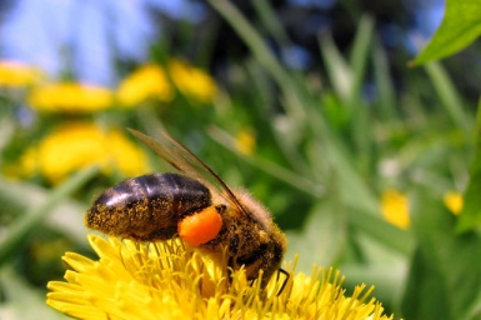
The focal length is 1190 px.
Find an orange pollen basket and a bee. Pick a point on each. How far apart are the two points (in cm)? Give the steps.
Orange pollen basket: pixel (200, 226), depth ≈ 7.3 cm
Bee: pixel (193, 211), depth ≈ 7.5 cm
Offset across the image ≈ 0.1 cm
Depth offset = 7.5 − 7.3 = 0.2 cm
Distance = √(offset across the image² + depth offset²) = √(0.1² + 0.2²) = 0.2 cm
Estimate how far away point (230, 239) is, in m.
0.074
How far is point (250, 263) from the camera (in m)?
0.073
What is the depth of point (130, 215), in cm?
7.3
